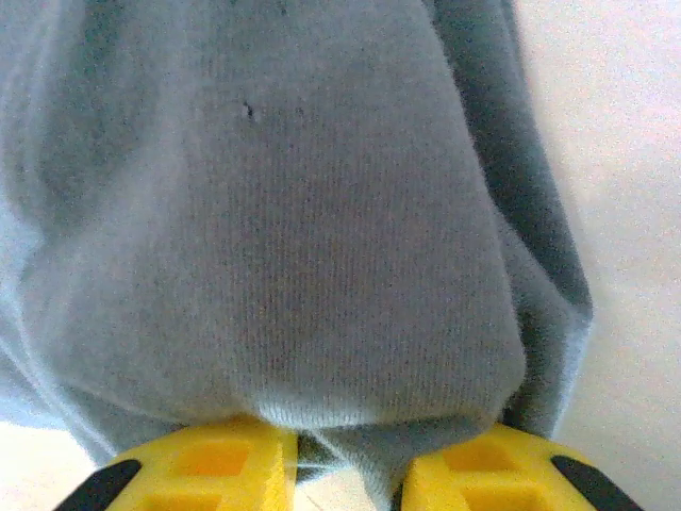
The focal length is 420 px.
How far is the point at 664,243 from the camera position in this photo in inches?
2.71

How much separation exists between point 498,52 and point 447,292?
4.6cm

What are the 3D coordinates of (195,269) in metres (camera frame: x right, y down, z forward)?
(-0.023, 0.002, 0.068)

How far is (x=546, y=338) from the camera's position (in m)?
0.073

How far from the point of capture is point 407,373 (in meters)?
0.063

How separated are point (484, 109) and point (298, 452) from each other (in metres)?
0.075

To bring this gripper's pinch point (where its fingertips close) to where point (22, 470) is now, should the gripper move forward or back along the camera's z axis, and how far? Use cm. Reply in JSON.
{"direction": "forward", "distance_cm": 16.6}

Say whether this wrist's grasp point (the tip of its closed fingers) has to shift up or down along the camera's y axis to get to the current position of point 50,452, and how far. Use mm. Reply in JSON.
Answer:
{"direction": "down", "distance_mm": 74}

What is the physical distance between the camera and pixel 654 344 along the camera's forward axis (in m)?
0.070

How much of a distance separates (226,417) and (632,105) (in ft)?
0.287

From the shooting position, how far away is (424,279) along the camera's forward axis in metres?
0.066

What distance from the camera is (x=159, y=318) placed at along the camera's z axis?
71 mm

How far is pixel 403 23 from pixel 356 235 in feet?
0.118

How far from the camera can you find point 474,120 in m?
0.078

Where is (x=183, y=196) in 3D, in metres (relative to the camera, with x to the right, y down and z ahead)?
(-0.025, -0.010, 0.068)

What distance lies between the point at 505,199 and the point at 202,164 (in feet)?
0.178

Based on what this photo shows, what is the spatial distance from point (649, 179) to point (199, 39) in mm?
79

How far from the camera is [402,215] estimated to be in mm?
67

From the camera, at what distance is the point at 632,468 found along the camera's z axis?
73 millimetres

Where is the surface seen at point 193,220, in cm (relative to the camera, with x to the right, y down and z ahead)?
(-2.3, -0.6, 6.8)

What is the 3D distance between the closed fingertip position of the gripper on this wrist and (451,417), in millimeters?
33

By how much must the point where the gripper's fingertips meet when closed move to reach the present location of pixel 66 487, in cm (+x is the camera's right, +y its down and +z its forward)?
(-14.5, 8.7, 12.8)
